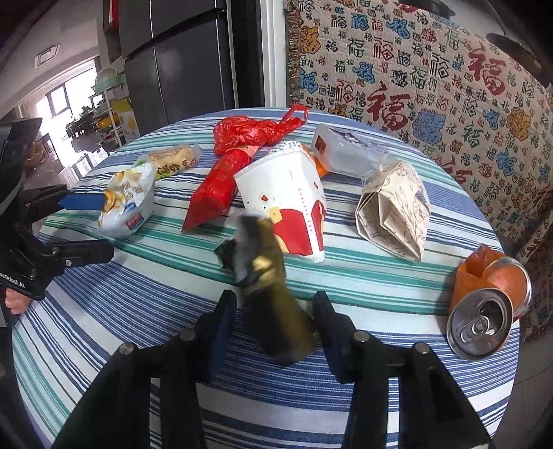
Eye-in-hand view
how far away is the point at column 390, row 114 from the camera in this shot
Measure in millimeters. 425 millimetres.
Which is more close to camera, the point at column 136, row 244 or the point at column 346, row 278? The point at column 346, row 278.
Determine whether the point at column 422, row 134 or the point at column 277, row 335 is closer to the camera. The point at column 277, row 335.
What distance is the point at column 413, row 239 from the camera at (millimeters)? 131 millimetres.
